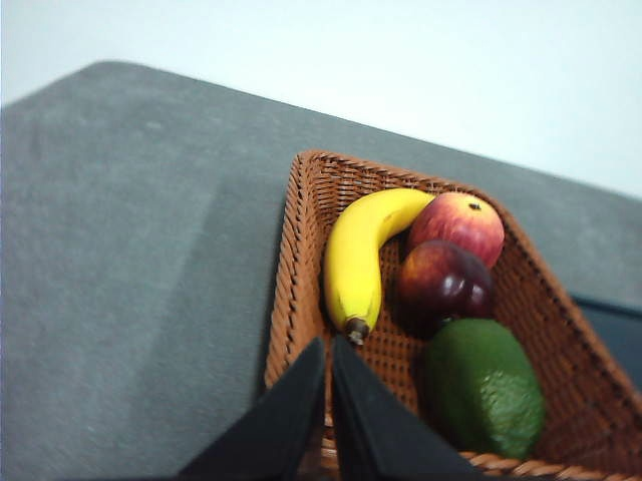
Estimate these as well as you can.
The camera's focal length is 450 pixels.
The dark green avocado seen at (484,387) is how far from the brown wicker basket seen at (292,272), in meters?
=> 0.11
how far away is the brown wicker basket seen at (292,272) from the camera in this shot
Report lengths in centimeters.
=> 24
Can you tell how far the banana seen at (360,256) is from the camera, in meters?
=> 0.30
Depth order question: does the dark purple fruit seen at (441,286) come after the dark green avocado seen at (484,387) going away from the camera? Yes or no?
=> yes
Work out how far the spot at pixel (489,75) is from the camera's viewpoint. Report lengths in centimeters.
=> 69
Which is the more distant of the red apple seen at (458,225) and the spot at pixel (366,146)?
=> spot at pixel (366,146)
